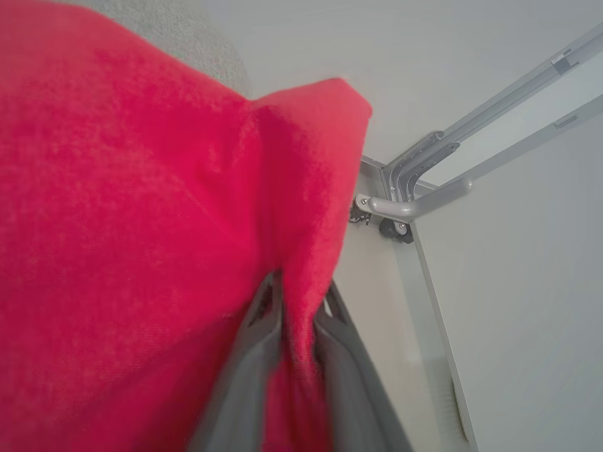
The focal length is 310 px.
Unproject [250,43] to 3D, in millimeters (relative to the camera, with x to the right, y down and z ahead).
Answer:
(-81, -288, 507)

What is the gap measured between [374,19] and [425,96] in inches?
7.61

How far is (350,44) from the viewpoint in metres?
0.523

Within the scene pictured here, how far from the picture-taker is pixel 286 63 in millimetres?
541

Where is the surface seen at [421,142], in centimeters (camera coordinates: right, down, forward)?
(26.9, -18.5, 71.5)

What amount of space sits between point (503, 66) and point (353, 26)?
291 millimetres

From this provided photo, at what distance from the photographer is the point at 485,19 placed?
501mm

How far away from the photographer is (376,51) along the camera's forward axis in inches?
21.09

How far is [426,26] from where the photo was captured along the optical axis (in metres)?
0.506

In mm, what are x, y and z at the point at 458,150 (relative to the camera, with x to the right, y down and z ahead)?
(361, -173, 734)

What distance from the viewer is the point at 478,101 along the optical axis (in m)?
0.637

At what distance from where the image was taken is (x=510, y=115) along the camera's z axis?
66.1 cm

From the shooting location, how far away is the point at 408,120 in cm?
66.4

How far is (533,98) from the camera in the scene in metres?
0.630

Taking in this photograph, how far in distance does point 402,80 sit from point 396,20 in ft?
0.360

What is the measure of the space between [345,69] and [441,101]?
21.4 cm
